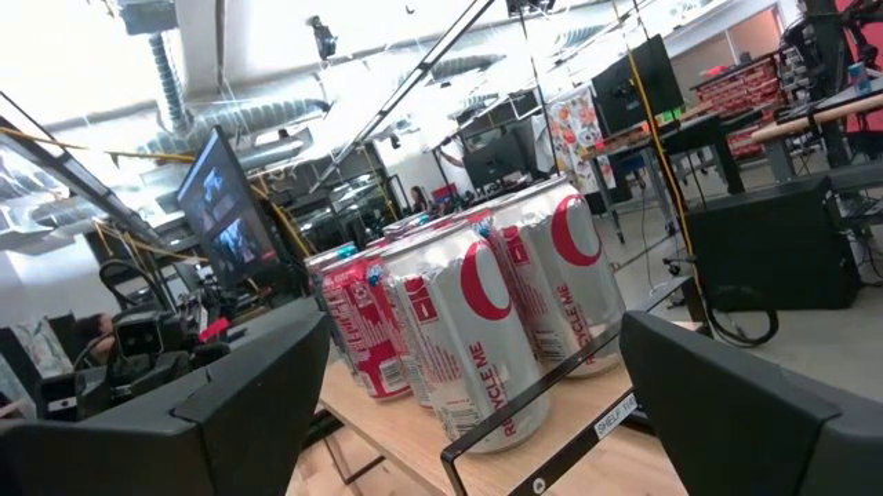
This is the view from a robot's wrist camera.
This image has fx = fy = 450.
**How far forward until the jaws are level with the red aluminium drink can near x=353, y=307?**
22.5 centimeters.

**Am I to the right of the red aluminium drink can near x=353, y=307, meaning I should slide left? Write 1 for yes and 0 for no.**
1

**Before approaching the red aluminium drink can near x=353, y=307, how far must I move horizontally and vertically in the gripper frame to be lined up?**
7.9 centimeters left, 11.5 centimeters down.

